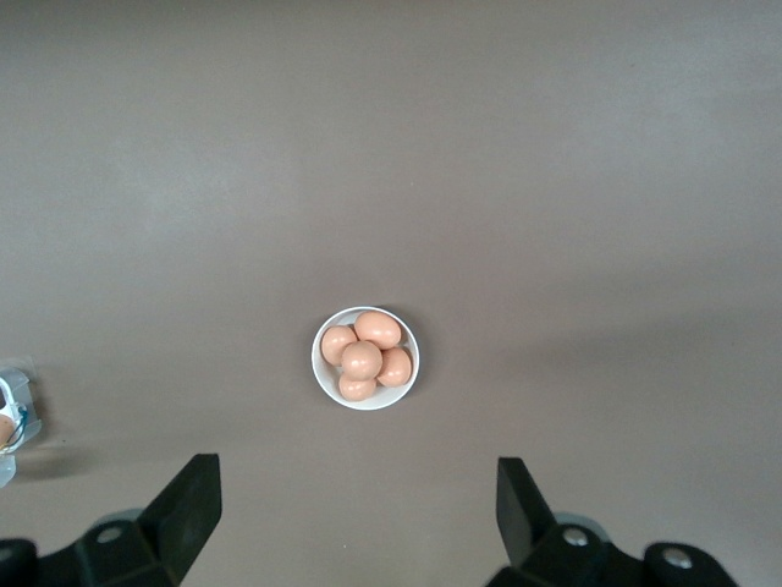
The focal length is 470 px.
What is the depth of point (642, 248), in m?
0.53
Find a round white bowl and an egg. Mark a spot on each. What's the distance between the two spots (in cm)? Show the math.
Round white bowl: pixel (326, 373), depth ≈ 53.7 cm
Egg: pixel (375, 327), depth ≈ 51.6 cm
Offset across the image ≈ 7.8 cm
Depth offset = 53.7 − 51.6 = 2.1 cm
Distance = √(offset across the image² + depth offset²) = √(7.8² + 2.1²) = 8.1 cm
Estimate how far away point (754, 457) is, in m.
0.57
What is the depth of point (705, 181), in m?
0.52
